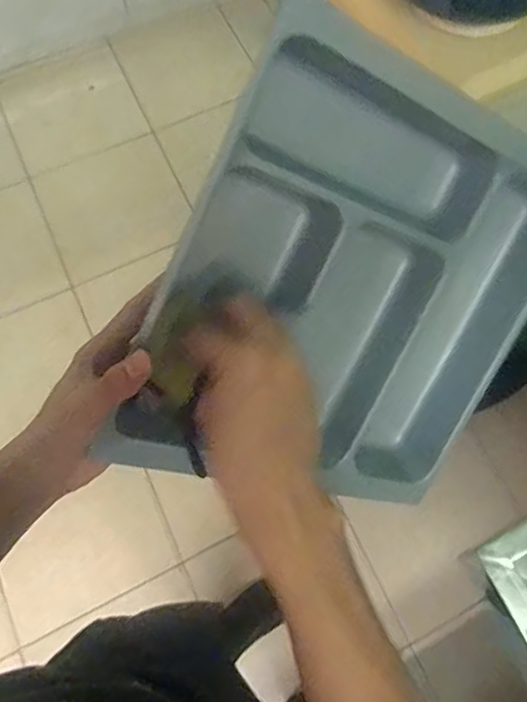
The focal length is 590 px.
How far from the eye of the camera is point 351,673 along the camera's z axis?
327 mm

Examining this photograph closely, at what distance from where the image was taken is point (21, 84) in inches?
78.27

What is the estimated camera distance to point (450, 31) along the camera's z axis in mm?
774

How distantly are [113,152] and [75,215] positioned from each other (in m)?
0.25

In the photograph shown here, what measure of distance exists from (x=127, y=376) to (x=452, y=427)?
1.028 ft

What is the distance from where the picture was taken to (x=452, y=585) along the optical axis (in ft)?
4.59

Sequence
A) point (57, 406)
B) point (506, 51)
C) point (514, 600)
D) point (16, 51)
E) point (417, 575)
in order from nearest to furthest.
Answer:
point (57, 406), point (514, 600), point (506, 51), point (417, 575), point (16, 51)

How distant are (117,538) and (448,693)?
0.88 metres

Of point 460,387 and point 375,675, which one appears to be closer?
point 375,675

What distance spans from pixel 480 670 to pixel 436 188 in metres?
1.27

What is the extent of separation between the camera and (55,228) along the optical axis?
1.79 m

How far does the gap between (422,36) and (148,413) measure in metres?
0.71

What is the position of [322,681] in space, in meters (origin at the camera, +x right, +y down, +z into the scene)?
(0.032, 0.176, 0.331)

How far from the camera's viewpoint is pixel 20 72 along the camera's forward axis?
198.0cm

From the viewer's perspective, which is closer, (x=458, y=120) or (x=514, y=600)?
(x=458, y=120)

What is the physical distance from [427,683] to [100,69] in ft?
6.68

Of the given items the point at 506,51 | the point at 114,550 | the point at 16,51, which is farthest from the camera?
the point at 16,51

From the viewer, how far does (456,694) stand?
137.4cm

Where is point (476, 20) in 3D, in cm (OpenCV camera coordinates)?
(28.5, -44.3, 73.7)

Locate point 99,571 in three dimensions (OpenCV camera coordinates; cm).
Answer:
(-41.5, 55.8, 160.1)

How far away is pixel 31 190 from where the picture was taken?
1853mm

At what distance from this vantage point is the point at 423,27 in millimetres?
806

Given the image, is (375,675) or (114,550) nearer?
(375,675)
